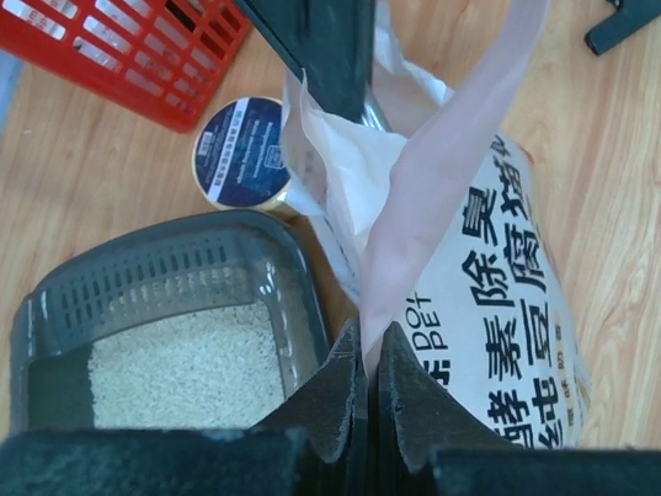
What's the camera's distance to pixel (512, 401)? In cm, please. It's about 18.3 cm away.
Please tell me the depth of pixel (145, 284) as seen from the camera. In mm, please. 410 mm from the camera.
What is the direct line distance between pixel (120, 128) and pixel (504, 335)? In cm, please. Roughly 47.0 cm.
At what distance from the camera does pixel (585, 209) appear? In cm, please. Roughly 38.3 cm.
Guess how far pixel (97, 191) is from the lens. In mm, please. Estimated at 539 mm.
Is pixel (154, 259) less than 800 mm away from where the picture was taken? yes
